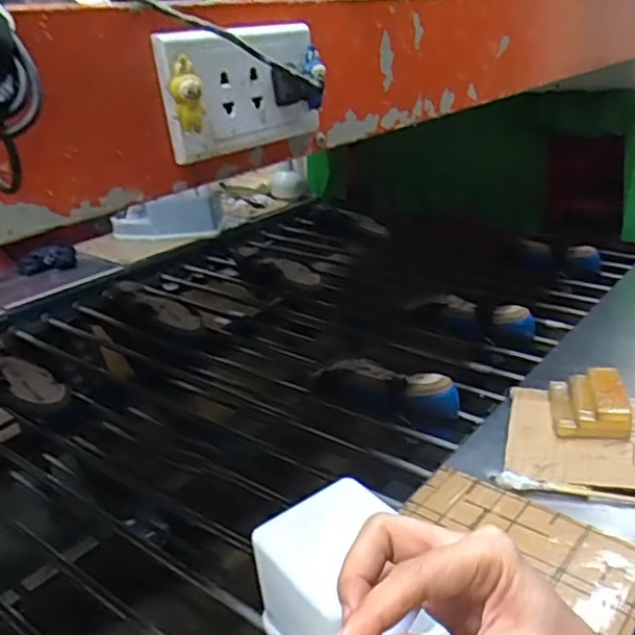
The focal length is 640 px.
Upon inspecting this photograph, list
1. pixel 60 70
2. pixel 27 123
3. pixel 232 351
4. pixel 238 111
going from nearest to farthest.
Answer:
pixel 27 123 < pixel 60 70 < pixel 238 111 < pixel 232 351

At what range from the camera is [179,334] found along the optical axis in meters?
1.154

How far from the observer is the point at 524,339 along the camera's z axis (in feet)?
3.311

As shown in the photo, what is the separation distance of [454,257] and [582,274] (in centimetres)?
27.8

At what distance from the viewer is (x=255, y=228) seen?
5.586 ft

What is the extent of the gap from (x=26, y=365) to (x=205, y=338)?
278 millimetres

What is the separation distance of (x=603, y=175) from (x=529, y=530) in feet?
3.721

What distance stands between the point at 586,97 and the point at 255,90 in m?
1.002

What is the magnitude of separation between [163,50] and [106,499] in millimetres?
1265

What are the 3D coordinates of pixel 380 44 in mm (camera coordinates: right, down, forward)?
(51, -217, 505)

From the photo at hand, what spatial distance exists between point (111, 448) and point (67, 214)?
111.0 cm

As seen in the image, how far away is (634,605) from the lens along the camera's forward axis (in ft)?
1.642

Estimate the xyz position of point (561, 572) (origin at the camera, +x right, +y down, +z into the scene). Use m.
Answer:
(0.215, 0.224, 0.537)

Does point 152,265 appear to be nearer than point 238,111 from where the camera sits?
No

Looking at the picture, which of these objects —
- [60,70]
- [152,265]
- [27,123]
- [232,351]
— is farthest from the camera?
[152,265]

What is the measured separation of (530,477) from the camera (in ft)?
2.116

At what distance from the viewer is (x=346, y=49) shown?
48.0 centimetres

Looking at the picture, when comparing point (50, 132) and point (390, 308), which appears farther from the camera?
point (390, 308)

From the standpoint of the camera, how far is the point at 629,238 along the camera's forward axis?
4.356 feet

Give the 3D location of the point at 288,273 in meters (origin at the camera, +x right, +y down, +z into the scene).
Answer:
(-0.055, -0.092, 1.358)

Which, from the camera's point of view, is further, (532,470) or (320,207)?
(320,207)

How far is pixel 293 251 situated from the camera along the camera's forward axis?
1.618 meters

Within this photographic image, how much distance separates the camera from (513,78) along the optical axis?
2.197 feet
